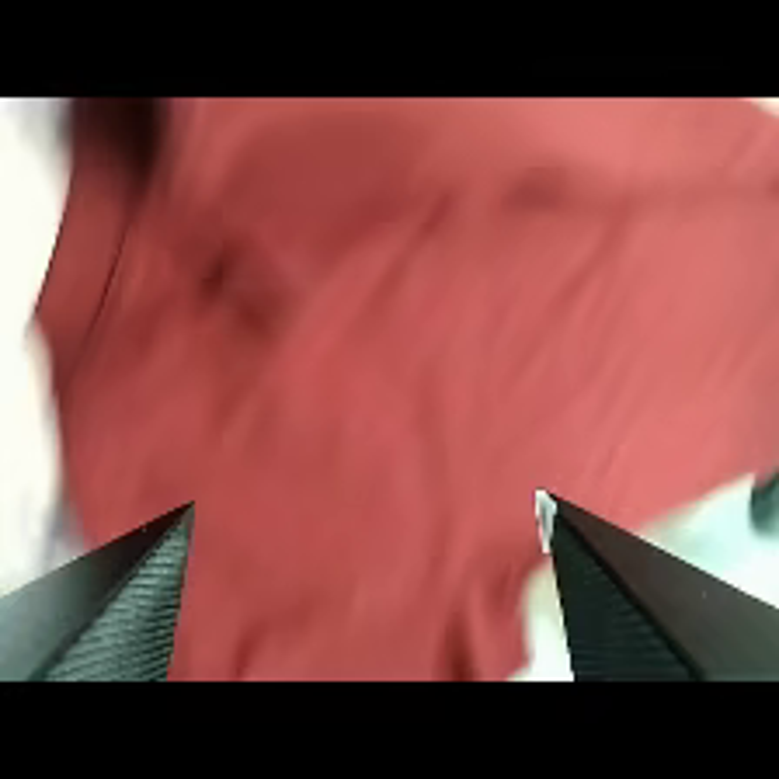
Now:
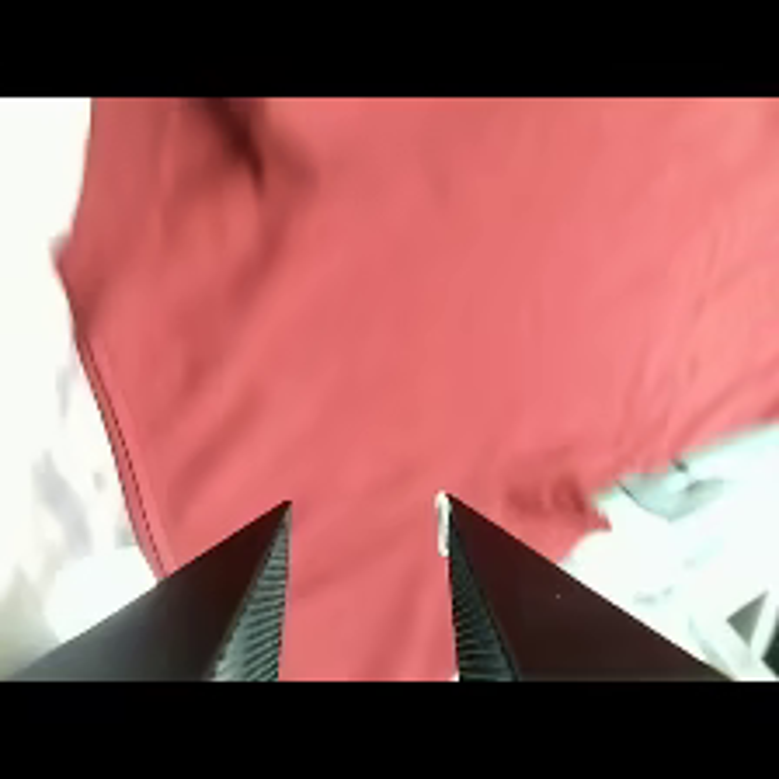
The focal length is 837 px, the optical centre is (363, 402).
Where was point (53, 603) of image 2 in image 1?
out of view
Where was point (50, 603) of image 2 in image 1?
out of view
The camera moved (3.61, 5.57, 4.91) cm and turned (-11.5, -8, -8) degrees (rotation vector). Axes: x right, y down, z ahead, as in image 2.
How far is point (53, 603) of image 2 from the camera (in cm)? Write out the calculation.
Same point in image 1: out of view, so can't triangulate
Depth ≈ 30.9 cm
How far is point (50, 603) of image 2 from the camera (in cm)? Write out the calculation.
Same point in image 1: out of view, so can't triangulate
Depth ≈ 30.9 cm
